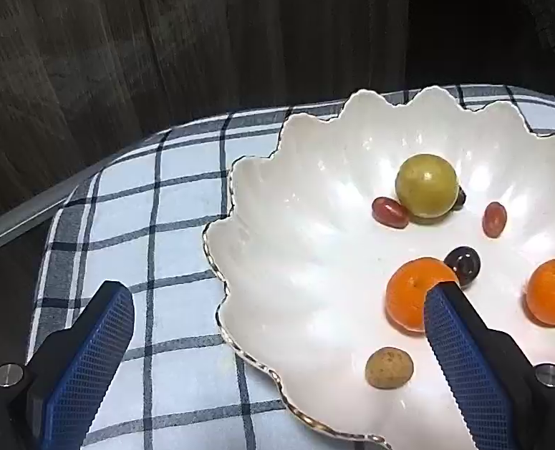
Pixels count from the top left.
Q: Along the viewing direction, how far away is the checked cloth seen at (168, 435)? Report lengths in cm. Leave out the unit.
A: 24.0
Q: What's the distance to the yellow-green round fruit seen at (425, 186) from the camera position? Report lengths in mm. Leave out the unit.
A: 300
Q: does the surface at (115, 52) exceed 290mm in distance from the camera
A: yes
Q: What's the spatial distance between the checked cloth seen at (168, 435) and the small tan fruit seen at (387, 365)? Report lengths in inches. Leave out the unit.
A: 5.3
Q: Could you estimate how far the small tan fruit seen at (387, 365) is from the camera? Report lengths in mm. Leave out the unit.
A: 234
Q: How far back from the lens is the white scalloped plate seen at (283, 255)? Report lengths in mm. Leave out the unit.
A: 304
